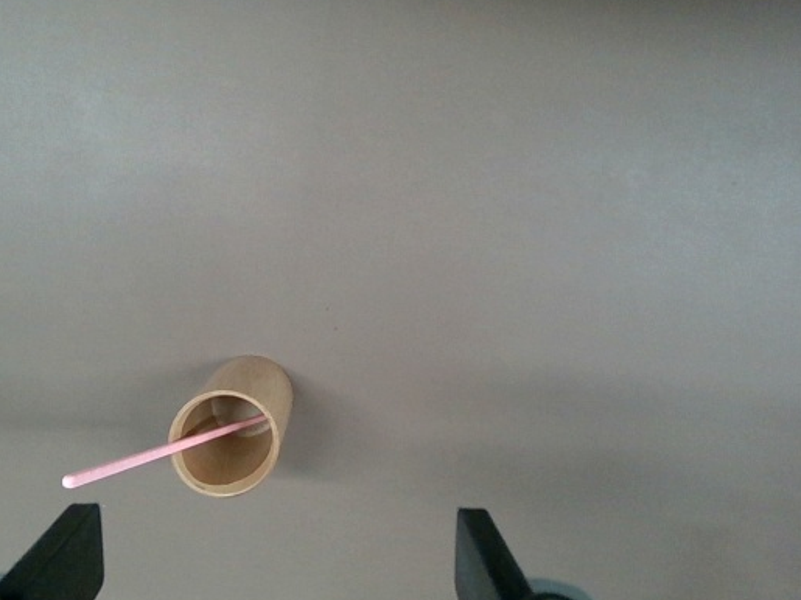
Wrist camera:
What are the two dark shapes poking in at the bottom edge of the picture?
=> They look like the fingers of the gripper that the camera is mounted on.
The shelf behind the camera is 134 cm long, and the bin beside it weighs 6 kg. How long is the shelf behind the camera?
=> 134 cm
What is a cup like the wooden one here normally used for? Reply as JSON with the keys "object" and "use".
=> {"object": "wooden cup", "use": "holding drinks or small items"}
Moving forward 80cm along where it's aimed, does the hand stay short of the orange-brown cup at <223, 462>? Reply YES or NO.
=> NO
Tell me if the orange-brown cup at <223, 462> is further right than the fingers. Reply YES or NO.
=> NO
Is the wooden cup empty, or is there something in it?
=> It is not empty, as a thin pink stick is resting in it.
